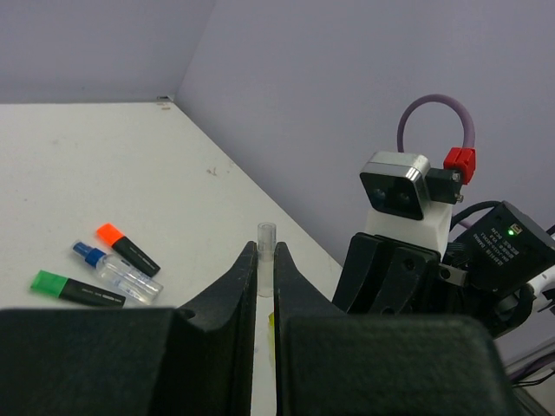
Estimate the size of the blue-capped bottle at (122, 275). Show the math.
Actual span: about 12.8 cm
Endpoints: (73, 244), (155, 297)
Span in the image = sqrt((155 - 73)^2 + (297 - 244)^2) = 98 px
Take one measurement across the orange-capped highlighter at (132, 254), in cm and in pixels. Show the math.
Actual span: about 10.6 cm
Endpoints: (101, 226), (155, 274)
Span in the image = sqrt((155 - 101)^2 + (274 - 226)^2) = 72 px
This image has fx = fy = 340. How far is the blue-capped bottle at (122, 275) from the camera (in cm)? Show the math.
Distance from the camera = focal length * actual span / span in the image = 340 * 12.8 / 98 = 44.4 cm
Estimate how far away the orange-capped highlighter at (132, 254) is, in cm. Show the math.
Distance from the camera = focal length * actual span / span in the image = 340 * 10.6 / 72 = 50.1 cm
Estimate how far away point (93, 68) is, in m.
0.696
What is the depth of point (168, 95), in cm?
92.8
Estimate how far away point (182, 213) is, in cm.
62.2
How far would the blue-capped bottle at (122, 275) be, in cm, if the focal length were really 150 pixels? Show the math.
Distance from the camera = focal length * actual span / span in the image = 150 * 12.8 / 98 = 19.6 cm
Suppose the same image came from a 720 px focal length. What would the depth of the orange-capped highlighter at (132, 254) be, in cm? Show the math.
Distance from the camera = focal length * actual span / span in the image = 720 * 10.6 / 72 = 106.0 cm
